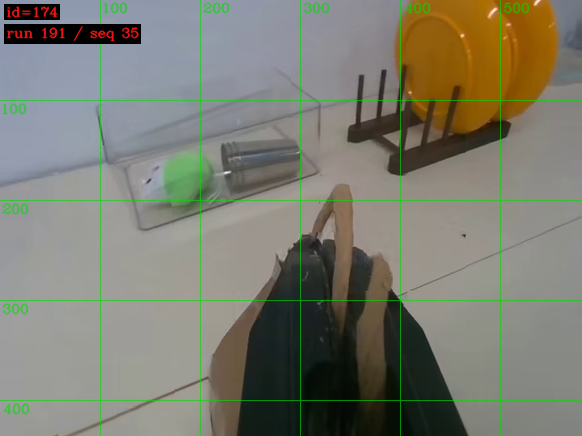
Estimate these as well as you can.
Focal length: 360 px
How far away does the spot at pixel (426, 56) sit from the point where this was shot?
roughly 466 millimeters

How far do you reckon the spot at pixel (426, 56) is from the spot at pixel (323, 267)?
roughly 484 millimeters

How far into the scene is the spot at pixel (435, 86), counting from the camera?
roughly 477 millimeters

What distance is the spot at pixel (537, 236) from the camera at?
roughly 375 millimeters

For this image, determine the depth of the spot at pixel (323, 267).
roughly 74 millimeters

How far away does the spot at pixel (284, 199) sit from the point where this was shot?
roughly 438 millimeters

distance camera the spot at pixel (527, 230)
roughly 380 millimeters

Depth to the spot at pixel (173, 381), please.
roughly 278 millimeters

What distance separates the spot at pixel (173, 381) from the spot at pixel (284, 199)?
roughly 235 millimeters

